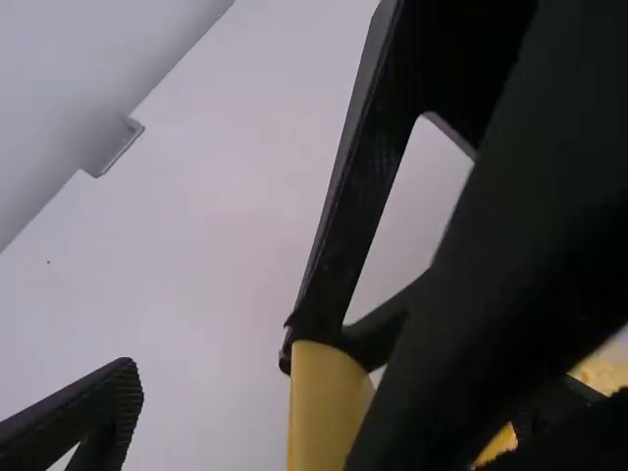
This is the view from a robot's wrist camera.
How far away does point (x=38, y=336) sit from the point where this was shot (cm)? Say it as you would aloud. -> twenty-nine centimetres
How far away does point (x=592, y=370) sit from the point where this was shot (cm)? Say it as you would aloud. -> seventeen centimetres
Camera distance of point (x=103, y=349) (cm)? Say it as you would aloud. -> twenty-seven centimetres
